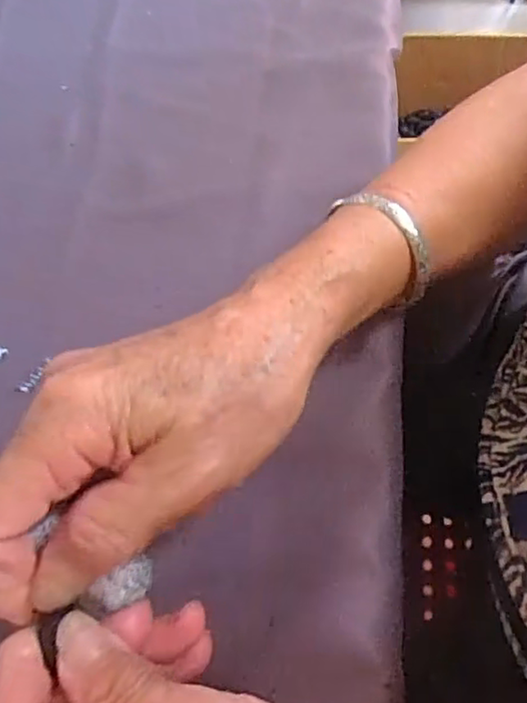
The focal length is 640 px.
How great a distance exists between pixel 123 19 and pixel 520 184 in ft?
1.017

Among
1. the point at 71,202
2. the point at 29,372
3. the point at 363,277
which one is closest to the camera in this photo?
the point at 363,277

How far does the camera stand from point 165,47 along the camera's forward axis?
427 mm

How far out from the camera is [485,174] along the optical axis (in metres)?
0.265

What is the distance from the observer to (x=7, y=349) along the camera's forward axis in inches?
13.19

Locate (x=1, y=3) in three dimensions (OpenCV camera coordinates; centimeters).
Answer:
(-19.4, -26.7, 50.1)

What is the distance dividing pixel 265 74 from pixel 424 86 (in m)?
0.600

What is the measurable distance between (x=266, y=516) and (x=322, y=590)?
1.45 inches

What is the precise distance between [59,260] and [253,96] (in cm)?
15.2

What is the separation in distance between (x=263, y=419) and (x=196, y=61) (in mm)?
296

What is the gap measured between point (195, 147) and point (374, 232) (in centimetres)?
17.1

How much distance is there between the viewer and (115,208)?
37.1 centimetres

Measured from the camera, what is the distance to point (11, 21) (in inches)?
19.24

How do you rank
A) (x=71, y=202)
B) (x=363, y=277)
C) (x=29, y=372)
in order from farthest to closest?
1. (x=71, y=202)
2. (x=29, y=372)
3. (x=363, y=277)

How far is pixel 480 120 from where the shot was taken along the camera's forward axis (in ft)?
0.914

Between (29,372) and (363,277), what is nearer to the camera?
(363,277)

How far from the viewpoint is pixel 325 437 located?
0.945 feet

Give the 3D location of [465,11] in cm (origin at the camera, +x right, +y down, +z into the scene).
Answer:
(41.5, -70.1, 119.5)

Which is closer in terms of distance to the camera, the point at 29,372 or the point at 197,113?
the point at 29,372

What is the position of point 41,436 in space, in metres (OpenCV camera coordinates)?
(-0.061, 0.022, 0.199)

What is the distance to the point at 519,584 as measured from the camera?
268 mm

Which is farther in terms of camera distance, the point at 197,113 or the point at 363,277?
the point at 197,113

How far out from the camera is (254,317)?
219 millimetres
